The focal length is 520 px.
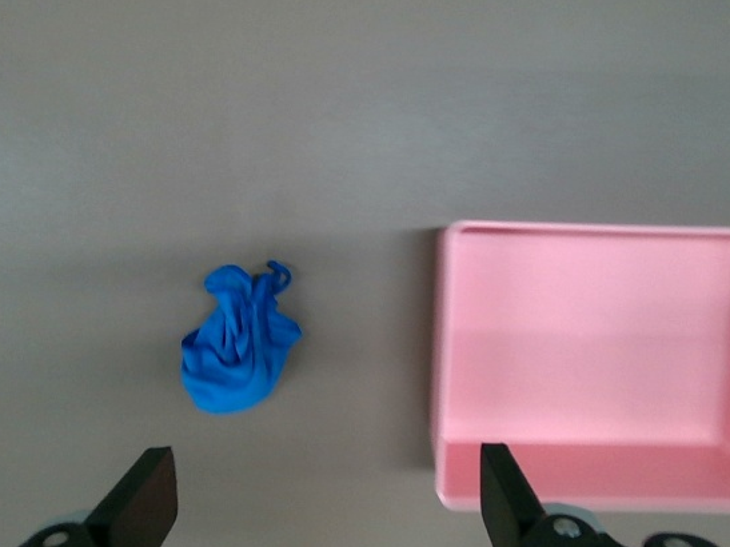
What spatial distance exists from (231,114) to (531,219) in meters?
0.298

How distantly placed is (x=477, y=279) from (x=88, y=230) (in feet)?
1.226

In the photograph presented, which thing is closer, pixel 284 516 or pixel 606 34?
pixel 606 34

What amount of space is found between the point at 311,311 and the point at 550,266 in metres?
0.235

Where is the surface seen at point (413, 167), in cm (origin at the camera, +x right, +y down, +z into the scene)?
(4.5, -9.9, 48.3)

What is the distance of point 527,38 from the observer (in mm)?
467

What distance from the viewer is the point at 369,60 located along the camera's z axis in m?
0.467

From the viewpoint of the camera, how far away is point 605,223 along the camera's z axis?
0.495m

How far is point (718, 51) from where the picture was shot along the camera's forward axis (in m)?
0.473

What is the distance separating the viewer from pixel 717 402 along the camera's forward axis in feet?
1.731

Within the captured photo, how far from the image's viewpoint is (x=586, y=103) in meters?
0.478

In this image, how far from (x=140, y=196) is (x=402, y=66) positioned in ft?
0.893

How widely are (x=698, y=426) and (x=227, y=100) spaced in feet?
1.870

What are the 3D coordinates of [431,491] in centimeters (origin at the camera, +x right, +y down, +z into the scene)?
(6.9, 22.6, 53.6)

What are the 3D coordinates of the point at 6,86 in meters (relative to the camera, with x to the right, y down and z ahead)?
(-0.328, -0.171, 0.463)

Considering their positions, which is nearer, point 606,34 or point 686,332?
point 606,34

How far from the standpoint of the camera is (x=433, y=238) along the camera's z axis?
494 millimetres

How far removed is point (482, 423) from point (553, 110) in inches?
12.32

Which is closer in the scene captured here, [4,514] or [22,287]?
[22,287]

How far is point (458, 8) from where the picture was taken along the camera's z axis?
46.1cm

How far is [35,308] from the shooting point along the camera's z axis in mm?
496
